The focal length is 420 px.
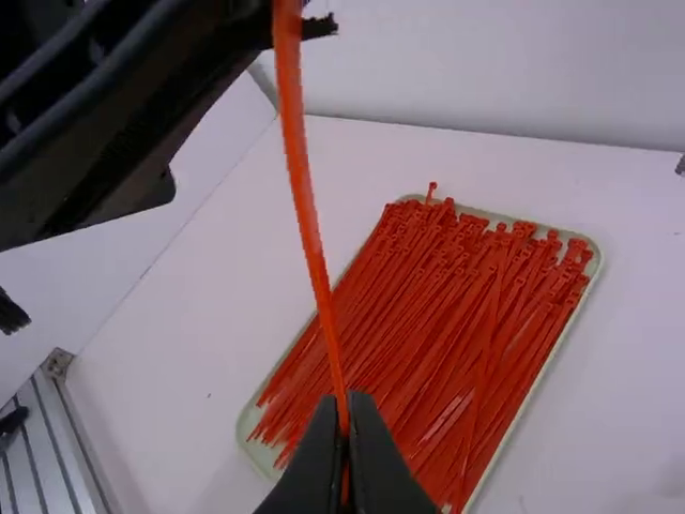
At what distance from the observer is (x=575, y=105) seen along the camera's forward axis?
1.561 ft

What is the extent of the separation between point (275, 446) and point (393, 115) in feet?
1.747

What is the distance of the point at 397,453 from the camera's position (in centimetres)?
6.5

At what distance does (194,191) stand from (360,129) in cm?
34.3

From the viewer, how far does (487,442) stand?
35.5cm

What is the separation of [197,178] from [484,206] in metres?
0.553

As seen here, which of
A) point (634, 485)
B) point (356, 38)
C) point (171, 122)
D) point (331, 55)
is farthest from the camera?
point (331, 55)

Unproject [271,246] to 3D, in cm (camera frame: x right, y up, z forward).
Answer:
(-11.3, 2.4, 65.3)

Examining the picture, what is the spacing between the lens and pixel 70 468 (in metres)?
0.539

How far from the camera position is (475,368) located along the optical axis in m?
0.392

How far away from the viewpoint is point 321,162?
0.717 metres

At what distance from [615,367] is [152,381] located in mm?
578

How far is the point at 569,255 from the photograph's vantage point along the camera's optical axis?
0.407 metres

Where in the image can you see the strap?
[311,214]

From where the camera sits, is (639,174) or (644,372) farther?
(639,174)

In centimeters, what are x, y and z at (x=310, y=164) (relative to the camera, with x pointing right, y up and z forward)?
(-5.7, 16.9, 72.9)

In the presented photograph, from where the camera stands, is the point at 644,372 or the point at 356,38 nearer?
the point at 644,372

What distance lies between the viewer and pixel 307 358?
49.2cm
